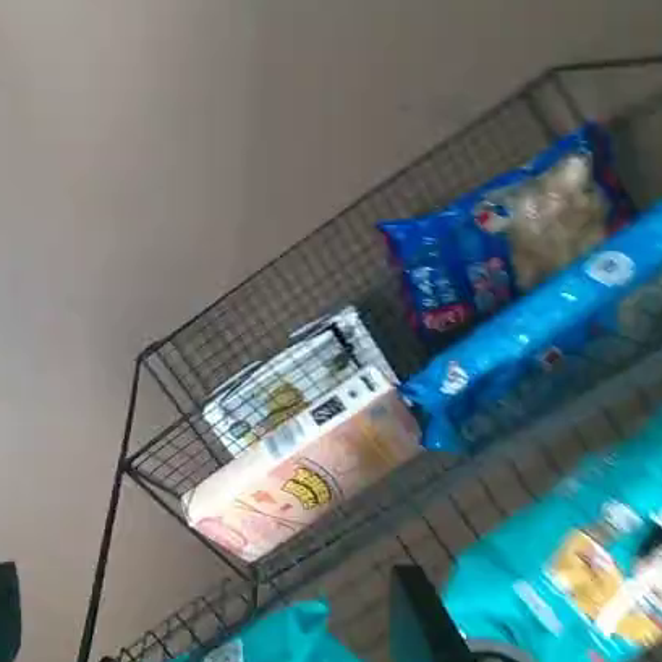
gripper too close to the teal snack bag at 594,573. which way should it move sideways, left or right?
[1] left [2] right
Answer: 1
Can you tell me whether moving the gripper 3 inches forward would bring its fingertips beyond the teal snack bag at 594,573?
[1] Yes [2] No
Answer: 1
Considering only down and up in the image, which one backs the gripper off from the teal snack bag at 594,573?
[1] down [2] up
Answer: 2
